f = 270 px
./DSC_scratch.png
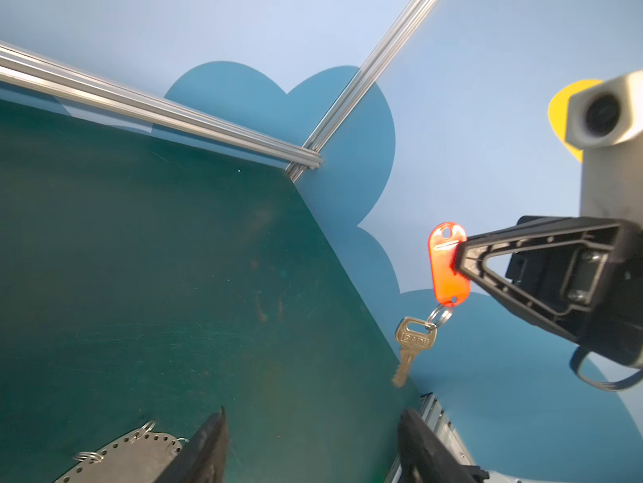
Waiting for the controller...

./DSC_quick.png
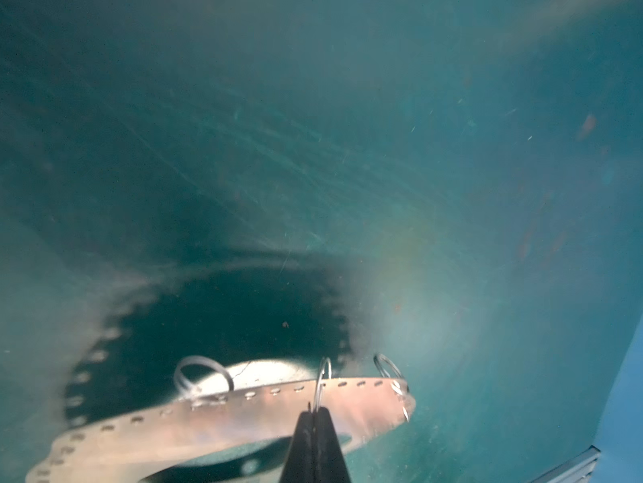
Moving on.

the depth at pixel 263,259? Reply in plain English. Pixel 263,259 sits about 142 millimeters away.
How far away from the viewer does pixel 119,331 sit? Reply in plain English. It's roughly 118 millimeters from the lens.
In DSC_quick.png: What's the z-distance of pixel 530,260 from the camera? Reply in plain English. Its depth is about 248 millimeters.
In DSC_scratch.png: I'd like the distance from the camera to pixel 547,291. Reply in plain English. Roughly 166 millimeters from the viewpoint.
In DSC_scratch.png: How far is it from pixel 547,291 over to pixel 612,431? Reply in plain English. Around 622 millimeters, point to point.
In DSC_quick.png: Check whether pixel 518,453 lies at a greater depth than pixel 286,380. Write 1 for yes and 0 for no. 1
